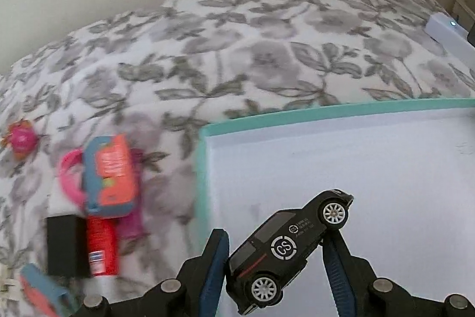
[request] Teleop here, how wide is the black toy car near (x=275, y=252) so I can set the jaws in cm?
[reply] 2.7 centimetres
[request] So how far away from us is the black toy car near (x=275, y=252) in this picture?
(A) 15.6 centimetres (B) 10.6 centimetres
[reply] (B)
[request] From where this photo was taken, how far away is the floral bedspread near (x=189, y=63)?
(A) 41.4 centimetres (B) 63.9 centimetres (C) 98.8 centimetres (D) 26.8 centimetres
[reply] (D)
